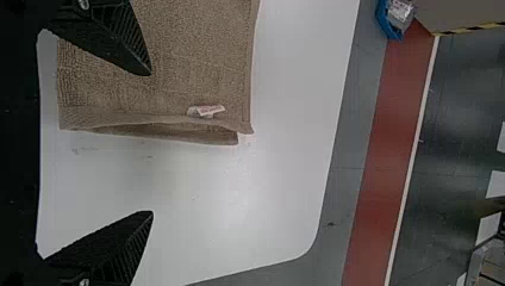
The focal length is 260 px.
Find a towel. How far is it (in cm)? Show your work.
Pixel: (191, 66)
Edges: (57, 72), (250, 72)
Size in the image = 250 - 57 = 193 px
Actual size ≈ 17.3 cm
Depth = focal length · actual size / size in the image = 260 · 17.3 / 193 = 23.3 cm
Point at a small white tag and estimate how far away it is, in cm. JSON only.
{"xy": [206, 111], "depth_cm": 26.8}
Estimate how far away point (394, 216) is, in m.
2.528
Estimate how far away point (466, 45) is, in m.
3.067
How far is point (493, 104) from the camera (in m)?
4.317
